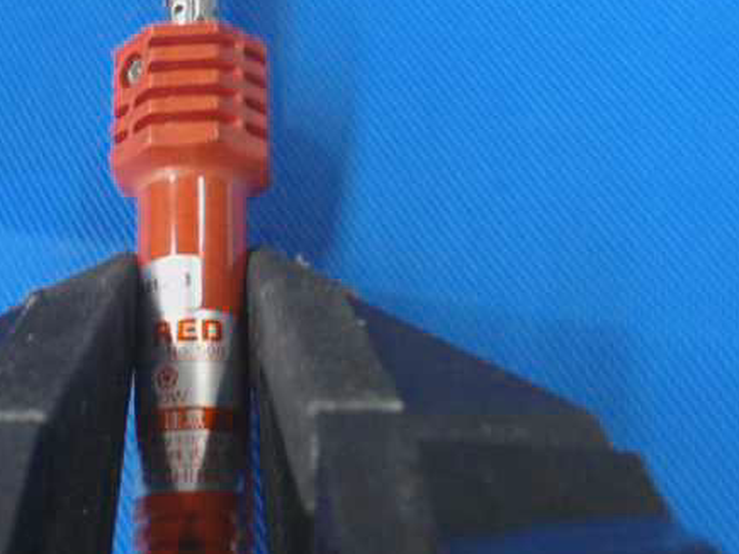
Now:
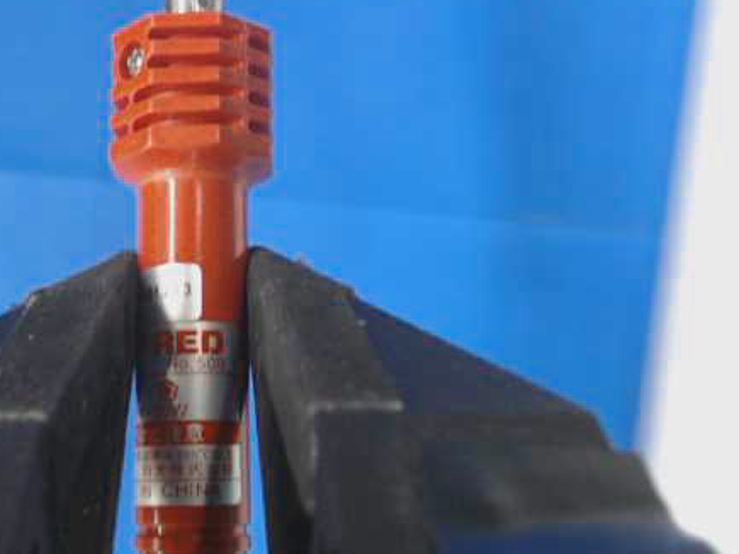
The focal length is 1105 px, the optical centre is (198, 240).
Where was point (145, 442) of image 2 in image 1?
moved
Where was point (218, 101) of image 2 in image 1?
moved
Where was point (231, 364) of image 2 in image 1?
moved
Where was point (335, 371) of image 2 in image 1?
on the gripper
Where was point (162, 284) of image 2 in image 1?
moved
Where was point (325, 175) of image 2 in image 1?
[595, 256]
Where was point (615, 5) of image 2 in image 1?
out of view
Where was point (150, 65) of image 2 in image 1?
moved
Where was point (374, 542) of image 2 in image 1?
on the gripper
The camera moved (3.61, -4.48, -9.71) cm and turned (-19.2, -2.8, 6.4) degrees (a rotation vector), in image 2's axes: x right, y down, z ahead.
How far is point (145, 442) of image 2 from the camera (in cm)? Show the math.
Match in image 1: it moved, so can't triangulate
Estimated depth ≈ 15.5 cm
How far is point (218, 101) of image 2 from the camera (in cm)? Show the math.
Match in image 1: it moved, so can't triangulate
Estimated depth ≈ 15.2 cm
